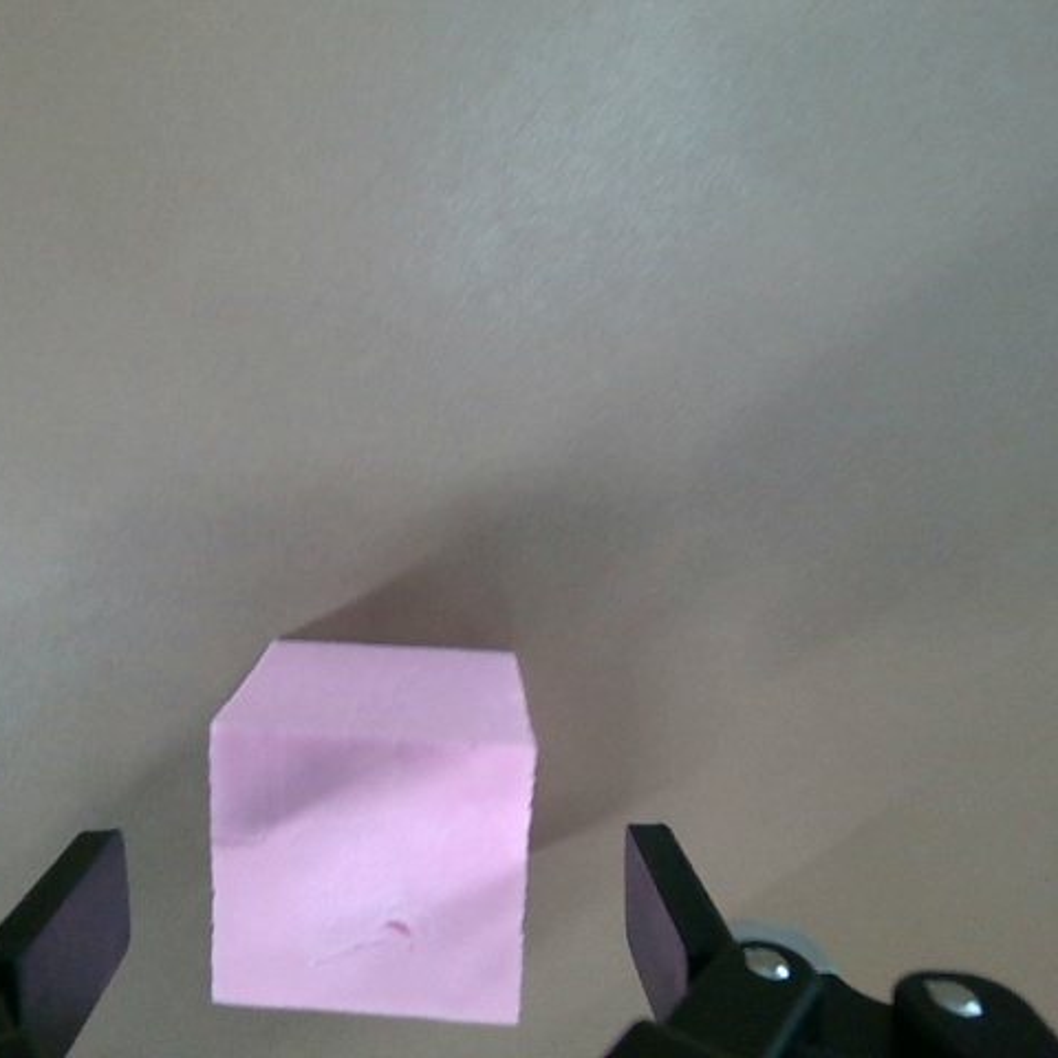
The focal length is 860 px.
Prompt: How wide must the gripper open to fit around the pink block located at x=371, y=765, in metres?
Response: approx. 0.061m

